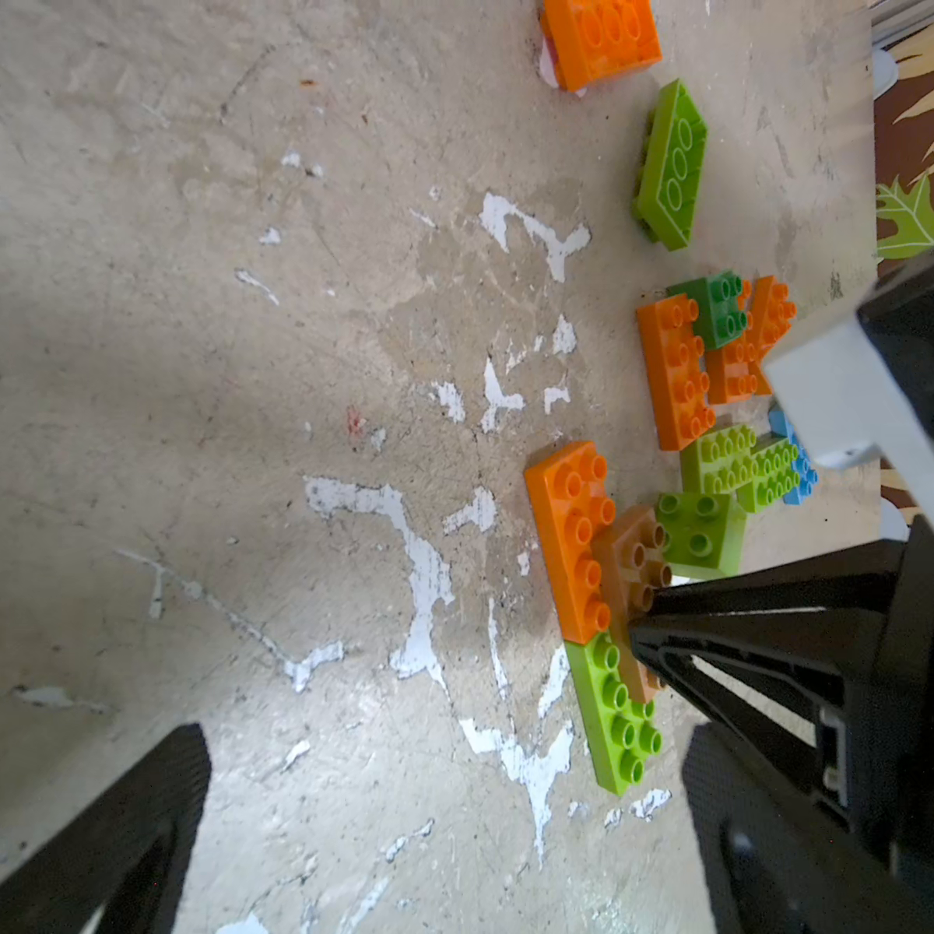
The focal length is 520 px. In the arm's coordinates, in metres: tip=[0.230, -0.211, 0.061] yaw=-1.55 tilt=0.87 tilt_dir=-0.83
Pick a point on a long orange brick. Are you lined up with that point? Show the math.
Long orange brick: at (570, 533)
Going straight down, the gripper lands at: (322, 680)
Offset right in the image ≈ 0.089 m
Offset up in the image ≈ 0.031 m
Image right, in the arm's axes = (cos(yaw), sin(yaw)) = (cos(-1.55), sin(-1.55)) = (0.021, -1.000)
Image up, in the arm's axes = (-sin(yaw), cos(yaw)) = (1.000, 0.021)
Move = offset right × image right + offset up × image up = 0.089 × (0.021, -1.000) + 0.031 × (1.000, 0.021) = (0.033, -0.088) m
New position = tip + move = (0.230, -0.211) + (0.033, -0.088) = (0.263, -0.299) m
Length of the move = √(0.033² + (-0.088)²) = 0.094 m
Lined up (within 0.02 m)? 0.094 ≥ 0.02, so no
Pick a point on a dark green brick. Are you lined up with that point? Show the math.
Dark green brick: at (721, 311)
Going straight down, the gripper lands at: (322, 680)
Offset right in the image ≈ 0.196 m
Offset up in the image ≈ 0.125 m
Image right, in the arm's axes = (cos(yaw), sin(yaw)) = (cos(-1.55), sin(-1.55)) = (0.021, -1.000)
Image up, in the arm's axes = (-sin(yaw), cos(yaw)) = (1.000, 0.021)
Move = offset right × image right + offset up × image up = 0.196 × (0.021, -1.000) + 0.125 × (1.000, 0.021) = (0.129, -0.193) m
New position = tip + move = (0.230, -0.211) + (0.129, -0.193) = (0.359, -0.404) m
Length of the move = √(0.129² + (-0.193)²) = 0.232 m
Lined up (within 0.02 m)? 0.232 ≥ 0.02, so no
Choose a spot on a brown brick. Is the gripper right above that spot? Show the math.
Brown brick: at (636, 558)
Going straight down, the gripper lands at: (322, 680)
Offset right in the image ≈ 0.118 m
Offset up in the image ≈ 0.021 m
Image right, in the arm's axes = (cos(yaw), sin(yaw)) = (cos(-1.55), sin(-1.55)) = (0.021, -1.000)
Image up, in the arm's axes = (-sin(yaw), cos(yaw)) = (1.000, 0.021)
Move = offset right × image right + offset up × image up = 0.118 × (0.021, -1.000) + 0.021 × (1.000, 0.021) = (0.023, -0.118) m
New position = tip + move = (0.230, -0.211) + (0.023, -0.118) = (0.253, -0.329) m
Length of the move = √(0.023² + (-0.118)²) = 0.120 m
Lined up (within 0.02 m)? 0.120 ≥ 0.02, so no
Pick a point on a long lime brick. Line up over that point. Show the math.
Long lime brick: at (614, 720)
Going straight down, the gripper lands at: (322, 680)
Offset right in the image ≈ 0.120 m
Offset up in the image ≈ -0.039 m
Image right, in the arm's axes = (cos(yaw), sin(yaw)) = (cos(-1.55), sin(-1.55)) = (0.021, -1.000)
Image up, in the arm's axes = (-sin(yaw), cos(yaw)) = (1.000, 0.021)
Move = offset right × image right + offset up × image up = 0.120 × (0.021, -1.000) + (-0.039) × (1.000, 0.021) = (-0.036, -0.121) m
New position = tip + move = (0.230, -0.211) + (-0.036, -0.121) = (0.194, -0.332) m
Length of the move = √((-0.036)² + (-0.121)²) = 0.126 m
Lined up already (within 0.02 m)? 0.126 ≥ 0.02, so no
